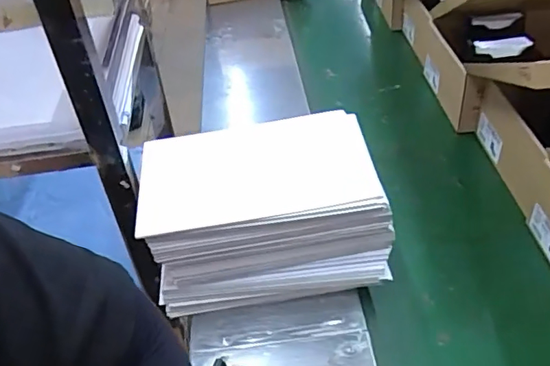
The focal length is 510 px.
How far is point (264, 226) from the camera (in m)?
0.661
